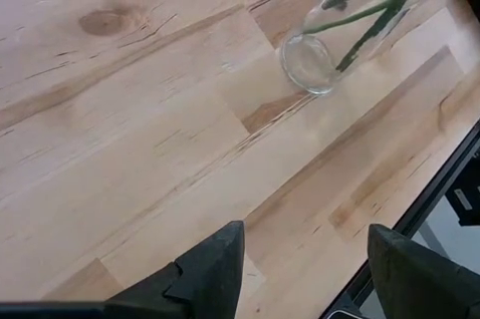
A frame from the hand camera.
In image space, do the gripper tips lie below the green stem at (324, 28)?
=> yes
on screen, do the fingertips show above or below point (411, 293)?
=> above
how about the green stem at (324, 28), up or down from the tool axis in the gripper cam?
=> up
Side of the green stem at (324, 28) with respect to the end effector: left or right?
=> right
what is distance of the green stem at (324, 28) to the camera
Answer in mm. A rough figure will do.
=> about 250 mm
